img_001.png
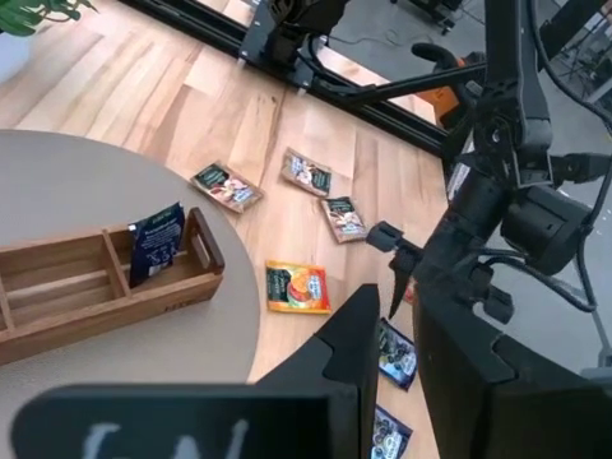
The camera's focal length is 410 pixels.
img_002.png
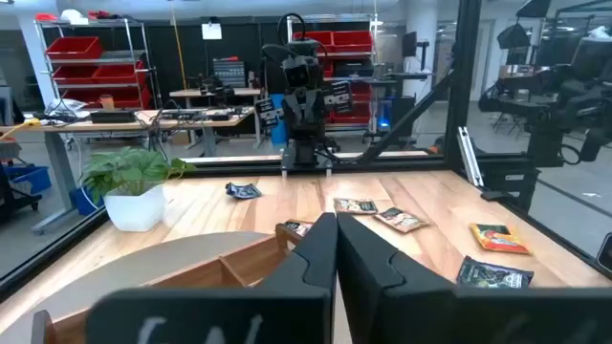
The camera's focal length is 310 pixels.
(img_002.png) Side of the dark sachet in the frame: right.
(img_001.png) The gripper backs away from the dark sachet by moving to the right.
